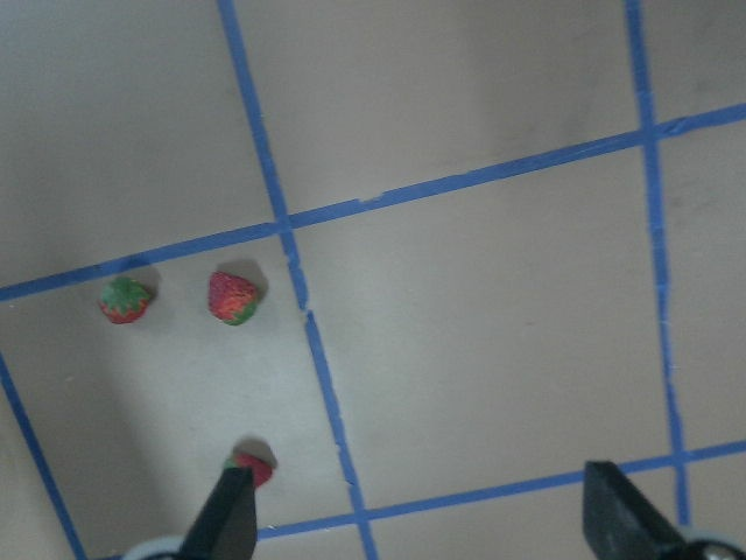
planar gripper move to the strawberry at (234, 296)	10.6 cm left, 2.7 cm up
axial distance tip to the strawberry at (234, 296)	19.8 cm
